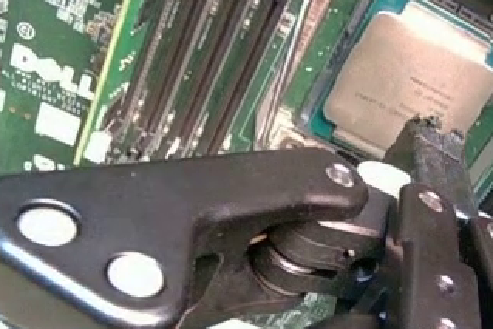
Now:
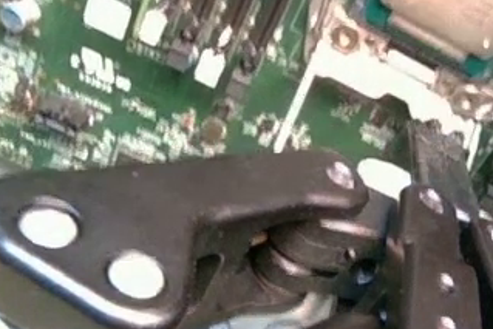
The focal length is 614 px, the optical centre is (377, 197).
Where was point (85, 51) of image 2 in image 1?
[38, 158]
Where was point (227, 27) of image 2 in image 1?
[176, 138]
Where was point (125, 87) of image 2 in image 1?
hidden
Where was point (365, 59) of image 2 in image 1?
hidden
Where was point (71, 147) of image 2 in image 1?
hidden
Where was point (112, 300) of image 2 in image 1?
on the gripper
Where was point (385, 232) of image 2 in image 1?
on the gripper
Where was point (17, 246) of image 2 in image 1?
on the gripper
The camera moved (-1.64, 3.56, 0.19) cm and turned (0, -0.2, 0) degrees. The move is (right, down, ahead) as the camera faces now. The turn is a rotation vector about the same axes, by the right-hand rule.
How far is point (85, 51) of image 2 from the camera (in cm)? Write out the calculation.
Same point in image 1: (38, 158)
Lens distortion: small
Without the rotation = (38, 158) rotated by (0, 0.2, 0) degrees = (41, 158)
Shift in y = 158 − 51 = 107 px
Pixels from centre = 158 − 197 = -39 px
Depth = (focal length × move down − pixels from centre × move ahead) / shift = (614 × 3.56 − (-39) × 0.19) / 107 = (2185.84 − (-7.41)) / 107 = 2193.25 / 107 = 20.5 cm
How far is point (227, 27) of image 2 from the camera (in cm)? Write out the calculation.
Same point in image 1: (176, 138)
Lens distortion: small
Without the rotation = (176, 138) rotated by (0, 0.2, 0) degrees = (178, 138)
Shift in y = 138 − 27 = 111 px
Pixels from centre = 138 − 197 = -59 px
Depth = (focal length × move down − pixels from centre × move ahead) / shift = (614 × 3.56 − (-59) × 0.19) / 111 = (2185.84 − (-11.21)) / 111 = 2197.05 / 111 = 19.8 cm
